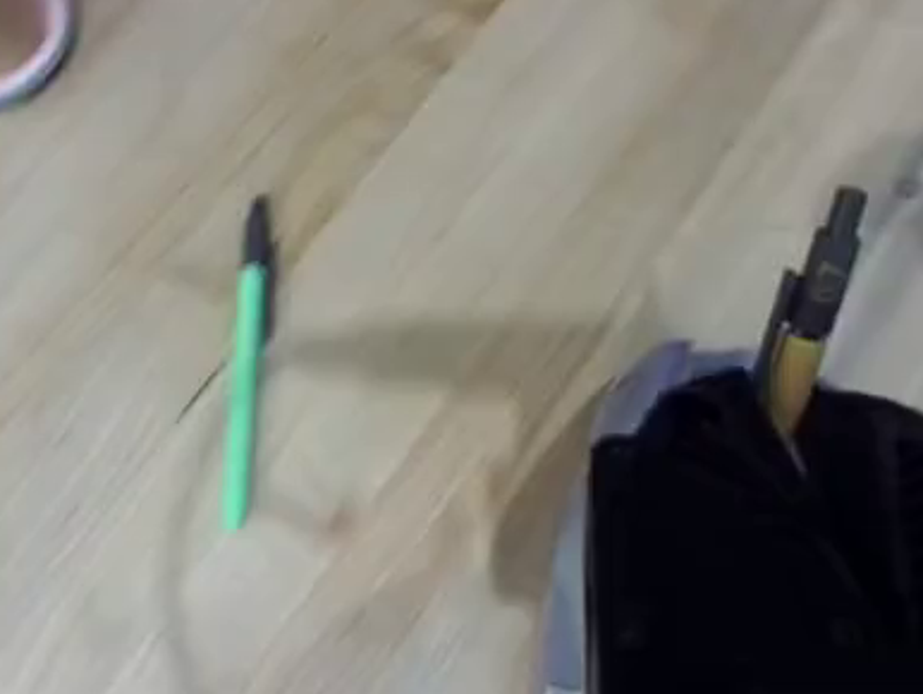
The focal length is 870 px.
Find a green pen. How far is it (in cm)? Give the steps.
Location: (254, 290)
Opposite edges: (237, 528), (263, 196)
Span in the image = √((263 − 237)² + (528 − 196)²) = 333 px
Actual span ≈ 14.8 cm
Distance = focal length × actual span / span in the image = 870 × 14.8 / 333 = 38.7 cm
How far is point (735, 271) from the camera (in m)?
0.43
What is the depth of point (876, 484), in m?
0.16
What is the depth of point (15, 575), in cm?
36.4
